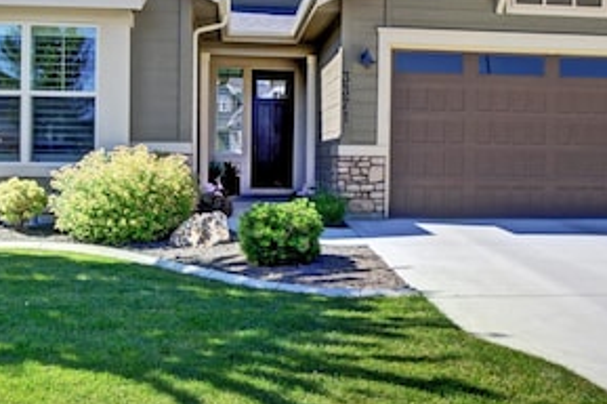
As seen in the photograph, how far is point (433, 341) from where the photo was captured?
194 inches

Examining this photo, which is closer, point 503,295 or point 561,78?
point 503,295

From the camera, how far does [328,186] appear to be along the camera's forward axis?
12.3 m

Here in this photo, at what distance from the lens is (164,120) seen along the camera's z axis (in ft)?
35.2

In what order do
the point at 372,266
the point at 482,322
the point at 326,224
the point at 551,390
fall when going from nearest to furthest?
the point at 551,390, the point at 482,322, the point at 372,266, the point at 326,224

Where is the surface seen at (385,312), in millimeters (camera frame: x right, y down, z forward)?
(643, 856, 5644)

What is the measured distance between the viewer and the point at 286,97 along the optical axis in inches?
616

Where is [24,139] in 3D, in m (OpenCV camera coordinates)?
(-4.05, -0.91, 10.35)

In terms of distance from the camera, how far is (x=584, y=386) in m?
4.21

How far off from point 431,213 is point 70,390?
8.27 meters

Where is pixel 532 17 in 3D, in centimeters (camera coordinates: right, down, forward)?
(370, -297, 1130)

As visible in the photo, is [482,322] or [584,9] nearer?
[482,322]

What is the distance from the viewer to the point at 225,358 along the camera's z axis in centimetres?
448

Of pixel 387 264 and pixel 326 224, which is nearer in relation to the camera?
pixel 387 264

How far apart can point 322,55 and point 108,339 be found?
32.1 feet

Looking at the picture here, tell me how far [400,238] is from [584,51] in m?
4.91

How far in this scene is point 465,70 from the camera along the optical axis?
11428 mm

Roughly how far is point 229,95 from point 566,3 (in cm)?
751

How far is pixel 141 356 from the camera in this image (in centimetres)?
451

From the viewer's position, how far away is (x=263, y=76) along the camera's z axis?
51.0 ft

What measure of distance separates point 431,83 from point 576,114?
2490 millimetres

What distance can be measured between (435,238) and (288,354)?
5.21m

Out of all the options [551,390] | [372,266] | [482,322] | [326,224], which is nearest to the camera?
[551,390]
